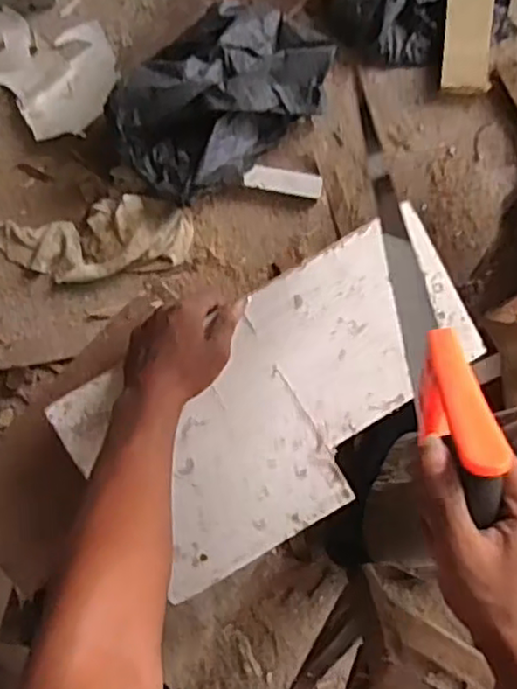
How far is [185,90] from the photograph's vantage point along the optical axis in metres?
0.818

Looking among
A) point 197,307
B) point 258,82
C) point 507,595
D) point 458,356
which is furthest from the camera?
point 258,82

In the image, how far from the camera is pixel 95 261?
2.962ft

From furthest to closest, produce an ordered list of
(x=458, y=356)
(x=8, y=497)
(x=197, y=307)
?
(x=8, y=497) → (x=197, y=307) → (x=458, y=356)

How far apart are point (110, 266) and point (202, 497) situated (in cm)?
38.3

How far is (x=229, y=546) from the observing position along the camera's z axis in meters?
0.638

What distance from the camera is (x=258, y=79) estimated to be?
2.749 feet

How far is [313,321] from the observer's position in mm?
632

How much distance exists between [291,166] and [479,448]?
0.630 metres

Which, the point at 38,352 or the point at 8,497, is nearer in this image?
the point at 8,497

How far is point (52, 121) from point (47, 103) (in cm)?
2.9

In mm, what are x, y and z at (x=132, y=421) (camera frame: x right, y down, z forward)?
(-97, 60, 514)

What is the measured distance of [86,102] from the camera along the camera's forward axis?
3.044ft

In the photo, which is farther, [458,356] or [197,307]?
[197,307]

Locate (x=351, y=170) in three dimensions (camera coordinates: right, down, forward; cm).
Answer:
(11.9, -22.4, 90.7)

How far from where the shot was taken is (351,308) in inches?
24.98

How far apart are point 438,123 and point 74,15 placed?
51.6 cm

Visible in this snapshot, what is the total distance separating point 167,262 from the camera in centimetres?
89.6

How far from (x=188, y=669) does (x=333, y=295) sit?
1.804 feet

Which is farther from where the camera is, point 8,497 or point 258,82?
point 258,82

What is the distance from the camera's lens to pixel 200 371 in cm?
56.3

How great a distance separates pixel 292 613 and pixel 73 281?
529 mm

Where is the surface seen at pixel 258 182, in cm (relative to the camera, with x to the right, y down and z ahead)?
(-0.1, -21.1, 90.6)
